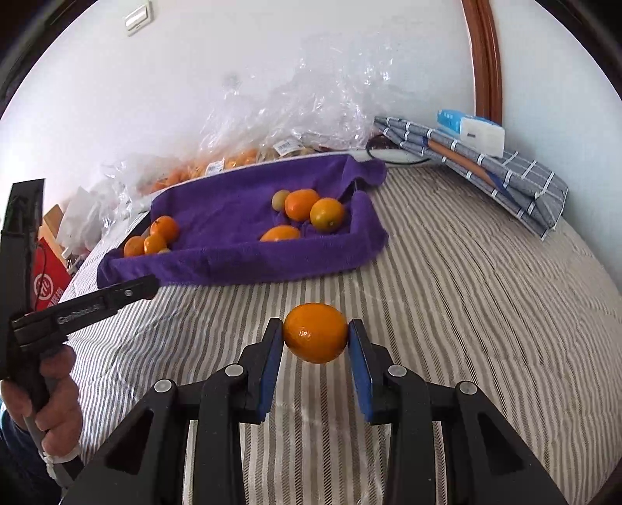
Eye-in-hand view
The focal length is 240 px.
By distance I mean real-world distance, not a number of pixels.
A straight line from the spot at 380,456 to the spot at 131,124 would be 78.5cm long.
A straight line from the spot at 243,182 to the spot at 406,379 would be 36.1cm long.
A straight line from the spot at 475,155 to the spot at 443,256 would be 15.7cm long.
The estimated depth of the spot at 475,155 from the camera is 22.8cm.
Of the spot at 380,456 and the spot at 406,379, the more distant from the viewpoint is the spot at 380,456.
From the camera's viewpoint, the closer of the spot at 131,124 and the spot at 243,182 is the spot at 243,182.
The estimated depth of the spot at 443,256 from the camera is 19.8cm.
